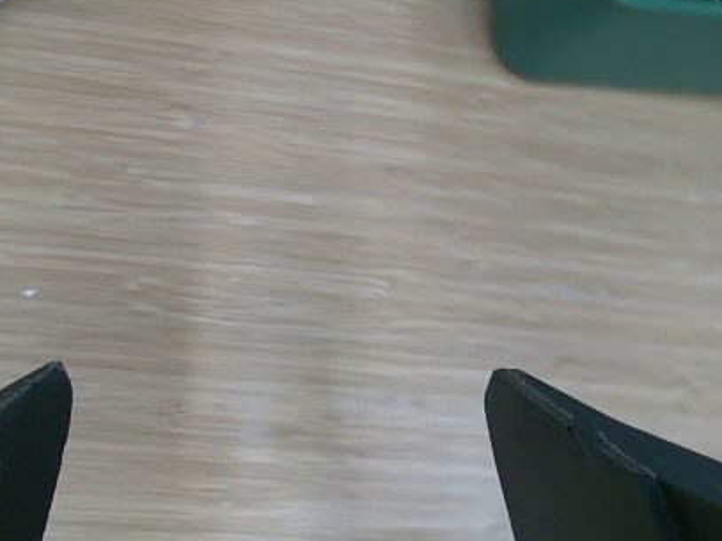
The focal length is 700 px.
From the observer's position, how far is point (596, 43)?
294mm

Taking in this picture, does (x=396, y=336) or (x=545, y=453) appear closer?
(x=545, y=453)

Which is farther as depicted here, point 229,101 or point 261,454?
point 229,101

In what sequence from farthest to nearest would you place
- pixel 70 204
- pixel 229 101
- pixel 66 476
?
pixel 229 101 > pixel 70 204 > pixel 66 476

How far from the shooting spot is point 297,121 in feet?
1.021

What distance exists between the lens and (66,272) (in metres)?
0.274

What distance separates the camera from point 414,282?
0.309 metres

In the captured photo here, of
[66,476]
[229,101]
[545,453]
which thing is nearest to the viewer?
[545,453]

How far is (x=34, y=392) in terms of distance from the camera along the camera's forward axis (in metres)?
0.125

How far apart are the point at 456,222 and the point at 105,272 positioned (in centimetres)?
15.4

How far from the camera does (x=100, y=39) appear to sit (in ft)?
0.975

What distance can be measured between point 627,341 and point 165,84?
0.237m

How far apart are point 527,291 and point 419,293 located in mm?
51

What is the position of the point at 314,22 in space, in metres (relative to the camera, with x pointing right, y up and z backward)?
(-0.022, 0.113, -0.323)

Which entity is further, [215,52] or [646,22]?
[215,52]

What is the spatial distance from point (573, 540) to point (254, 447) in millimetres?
187

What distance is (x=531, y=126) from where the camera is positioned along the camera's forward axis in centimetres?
33.8

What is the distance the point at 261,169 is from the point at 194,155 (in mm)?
30

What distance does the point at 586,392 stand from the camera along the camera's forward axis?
0.318 metres

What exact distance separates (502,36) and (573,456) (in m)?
0.259

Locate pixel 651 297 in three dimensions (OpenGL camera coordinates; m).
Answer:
(0.134, -0.013, -0.335)

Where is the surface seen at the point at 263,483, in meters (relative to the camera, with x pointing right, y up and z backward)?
(-0.040, -0.086, -0.276)

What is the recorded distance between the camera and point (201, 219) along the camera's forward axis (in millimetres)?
292
